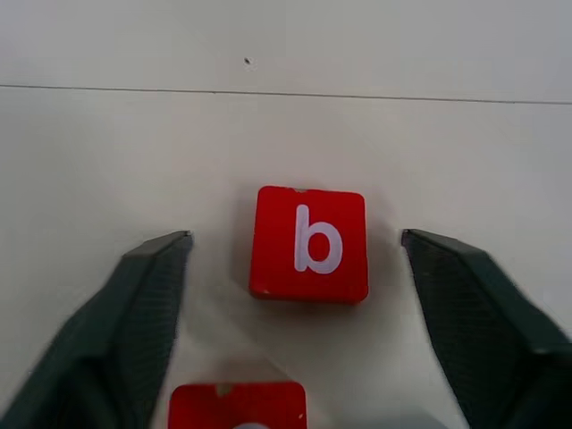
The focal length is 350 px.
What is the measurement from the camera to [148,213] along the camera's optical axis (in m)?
0.112

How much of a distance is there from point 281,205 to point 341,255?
23mm

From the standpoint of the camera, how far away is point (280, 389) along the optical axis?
0.087m

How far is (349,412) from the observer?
9.4 cm

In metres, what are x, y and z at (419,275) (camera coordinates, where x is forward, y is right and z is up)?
(0.092, 0.036, -0.016)

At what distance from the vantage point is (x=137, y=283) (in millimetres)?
66

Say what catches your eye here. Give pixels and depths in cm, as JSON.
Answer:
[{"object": "red block", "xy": [236, 404], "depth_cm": 8.5}]

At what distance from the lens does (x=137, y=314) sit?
0.062m

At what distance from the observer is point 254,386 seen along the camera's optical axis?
8.6 centimetres

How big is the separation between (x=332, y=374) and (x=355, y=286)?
26 millimetres

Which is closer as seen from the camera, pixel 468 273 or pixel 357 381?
pixel 468 273

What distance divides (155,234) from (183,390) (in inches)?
1.84

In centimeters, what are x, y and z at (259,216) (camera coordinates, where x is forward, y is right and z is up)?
(10.3, -0.6, -0.1)

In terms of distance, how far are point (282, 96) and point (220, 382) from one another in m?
0.102

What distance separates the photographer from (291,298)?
0.316 feet

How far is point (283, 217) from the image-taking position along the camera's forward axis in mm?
104

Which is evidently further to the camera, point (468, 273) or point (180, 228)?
point (180, 228)
